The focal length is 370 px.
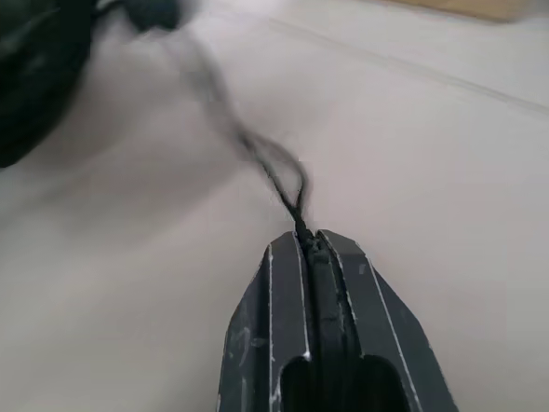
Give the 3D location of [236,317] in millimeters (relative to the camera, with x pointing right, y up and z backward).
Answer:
(-7, -21, -67)

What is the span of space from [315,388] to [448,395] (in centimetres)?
2.0

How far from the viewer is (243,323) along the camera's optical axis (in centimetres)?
6.5

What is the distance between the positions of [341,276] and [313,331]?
14 mm

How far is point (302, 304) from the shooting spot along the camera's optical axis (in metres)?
0.065

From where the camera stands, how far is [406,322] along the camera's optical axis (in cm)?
6.3

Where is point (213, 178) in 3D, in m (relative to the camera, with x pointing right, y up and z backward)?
(-0.020, 0.009, -0.123)

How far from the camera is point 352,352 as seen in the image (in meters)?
0.060

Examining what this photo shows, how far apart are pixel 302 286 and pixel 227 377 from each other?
0.021m

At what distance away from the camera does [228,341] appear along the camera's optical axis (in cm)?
6.4

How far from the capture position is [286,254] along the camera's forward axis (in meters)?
0.078

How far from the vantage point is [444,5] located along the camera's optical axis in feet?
0.704

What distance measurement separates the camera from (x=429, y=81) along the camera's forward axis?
0.169 metres

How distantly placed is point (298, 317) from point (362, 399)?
0.016m
